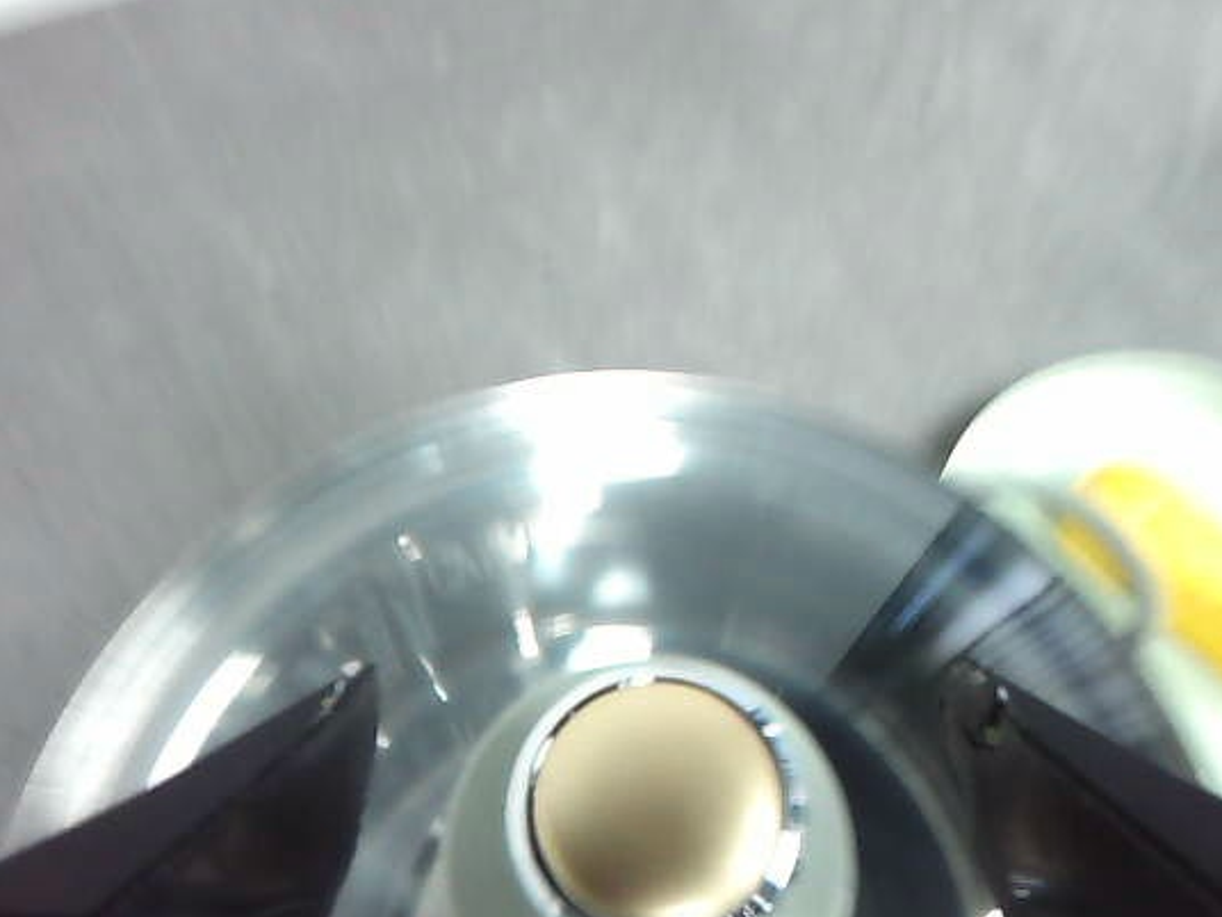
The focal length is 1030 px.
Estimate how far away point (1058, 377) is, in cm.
43.8
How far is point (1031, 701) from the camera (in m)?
0.116
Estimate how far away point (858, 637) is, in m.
0.279
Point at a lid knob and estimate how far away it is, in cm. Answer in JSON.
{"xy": [660, 810], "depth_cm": 15.7}
